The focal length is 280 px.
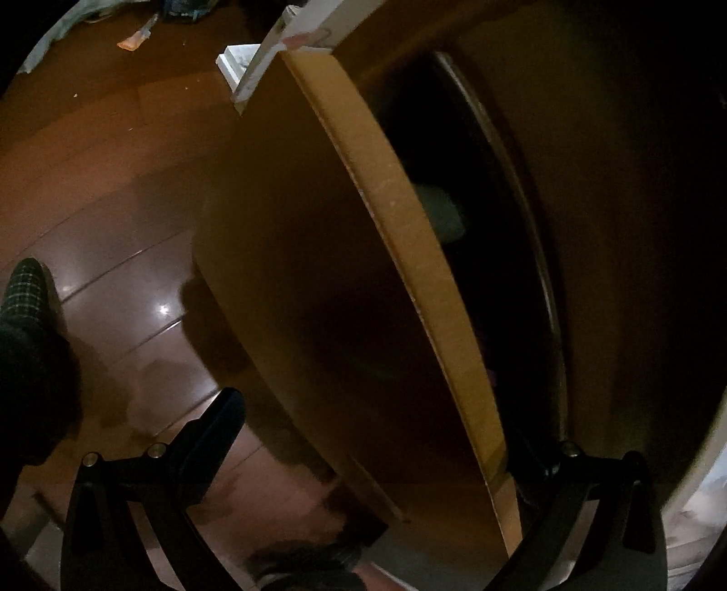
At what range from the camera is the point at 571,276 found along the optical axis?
0.261ft

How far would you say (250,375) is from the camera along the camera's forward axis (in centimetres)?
16.1

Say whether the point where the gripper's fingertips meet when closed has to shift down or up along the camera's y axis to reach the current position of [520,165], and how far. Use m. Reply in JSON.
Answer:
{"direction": "up", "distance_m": 0.083}

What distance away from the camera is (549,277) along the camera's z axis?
87mm

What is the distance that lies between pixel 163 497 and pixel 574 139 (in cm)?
15.1

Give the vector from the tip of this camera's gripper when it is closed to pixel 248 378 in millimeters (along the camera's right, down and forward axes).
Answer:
(-70, 8, 29)

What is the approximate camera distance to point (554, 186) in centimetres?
6.9

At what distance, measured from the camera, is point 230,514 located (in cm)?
13.3

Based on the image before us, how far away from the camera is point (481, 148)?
0.080m

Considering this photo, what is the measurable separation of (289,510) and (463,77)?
0.260 metres

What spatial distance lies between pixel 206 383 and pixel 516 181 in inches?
7.09

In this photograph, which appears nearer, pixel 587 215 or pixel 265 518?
pixel 587 215

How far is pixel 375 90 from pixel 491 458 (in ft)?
0.492

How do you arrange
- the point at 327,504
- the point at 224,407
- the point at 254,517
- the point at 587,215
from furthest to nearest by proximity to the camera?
the point at 327,504, the point at 254,517, the point at 224,407, the point at 587,215

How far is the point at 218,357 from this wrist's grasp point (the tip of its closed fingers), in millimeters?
88

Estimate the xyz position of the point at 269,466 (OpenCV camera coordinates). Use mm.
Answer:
(-62, 105, 158)

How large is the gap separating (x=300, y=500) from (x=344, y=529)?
2.33 inches

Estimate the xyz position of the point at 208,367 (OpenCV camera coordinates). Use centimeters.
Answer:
(-9.0, 3.5, 14.5)

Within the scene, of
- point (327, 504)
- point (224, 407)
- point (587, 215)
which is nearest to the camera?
point (587, 215)

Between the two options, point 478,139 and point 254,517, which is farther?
point 254,517

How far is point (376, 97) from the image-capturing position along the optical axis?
0.329ft

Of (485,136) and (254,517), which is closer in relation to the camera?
(485,136)

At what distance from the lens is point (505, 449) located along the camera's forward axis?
7.4 centimetres

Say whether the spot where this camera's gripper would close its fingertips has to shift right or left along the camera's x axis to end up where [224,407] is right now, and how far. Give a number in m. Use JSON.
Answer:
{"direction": "left", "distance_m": 0.048}

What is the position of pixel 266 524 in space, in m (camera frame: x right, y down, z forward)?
(-0.068, 0.153, 0.147)

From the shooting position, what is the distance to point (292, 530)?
0.158 metres

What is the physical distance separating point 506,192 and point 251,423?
180mm
